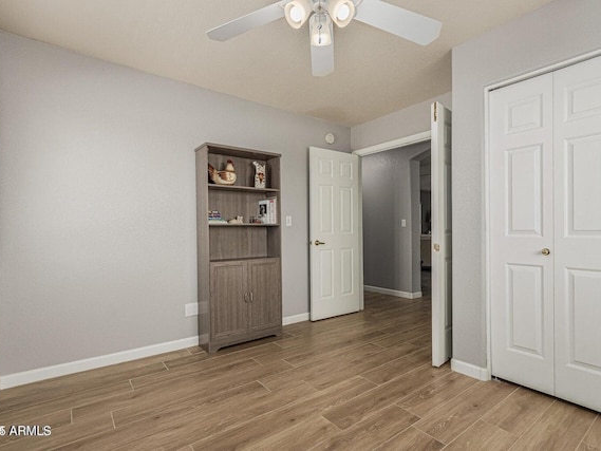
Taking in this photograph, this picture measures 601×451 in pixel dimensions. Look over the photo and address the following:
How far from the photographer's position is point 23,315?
2.58m

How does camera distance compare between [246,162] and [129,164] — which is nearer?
[129,164]

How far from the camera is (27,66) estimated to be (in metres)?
2.61

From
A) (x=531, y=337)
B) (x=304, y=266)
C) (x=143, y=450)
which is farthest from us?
(x=304, y=266)

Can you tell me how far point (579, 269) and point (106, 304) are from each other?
3.48m

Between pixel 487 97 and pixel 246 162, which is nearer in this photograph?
pixel 487 97

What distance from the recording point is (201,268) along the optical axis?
129 inches

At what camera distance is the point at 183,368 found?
2811 mm

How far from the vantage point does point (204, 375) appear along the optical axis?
265 cm

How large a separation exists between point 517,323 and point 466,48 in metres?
2.07

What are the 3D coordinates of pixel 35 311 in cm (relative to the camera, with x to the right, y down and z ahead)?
(-199, 65, 262)

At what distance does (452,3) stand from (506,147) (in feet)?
3.32

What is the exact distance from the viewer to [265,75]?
3135mm

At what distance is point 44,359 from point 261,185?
2325 millimetres

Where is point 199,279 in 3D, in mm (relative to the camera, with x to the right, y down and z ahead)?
(-990, 529, 3348)

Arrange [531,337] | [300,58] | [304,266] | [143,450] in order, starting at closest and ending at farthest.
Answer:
[143,450] → [531,337] → [300,58] → [304,266]

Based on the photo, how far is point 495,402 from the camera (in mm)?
2111

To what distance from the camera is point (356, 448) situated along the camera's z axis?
1715 mm

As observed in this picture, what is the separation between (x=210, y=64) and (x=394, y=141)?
7.43ft

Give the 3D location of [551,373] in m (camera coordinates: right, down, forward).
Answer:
(1.64, 0.96, 2.13)

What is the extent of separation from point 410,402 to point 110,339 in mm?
2441

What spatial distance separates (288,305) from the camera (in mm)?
4024

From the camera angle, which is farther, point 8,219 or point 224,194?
point 224,194
